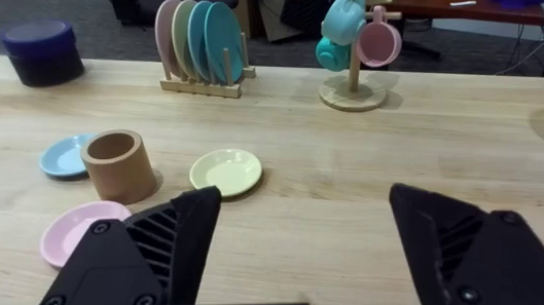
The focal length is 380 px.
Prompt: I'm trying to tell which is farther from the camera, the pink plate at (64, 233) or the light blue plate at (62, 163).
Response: The light blue plate.

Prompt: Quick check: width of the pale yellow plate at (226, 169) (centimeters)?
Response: 7.9 centimeters.

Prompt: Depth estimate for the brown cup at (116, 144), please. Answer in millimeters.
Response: 399 millimeters.

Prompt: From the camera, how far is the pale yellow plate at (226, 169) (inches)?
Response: 16.9 inches.

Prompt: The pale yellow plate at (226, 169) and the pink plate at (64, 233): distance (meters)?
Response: 0.169 meters.

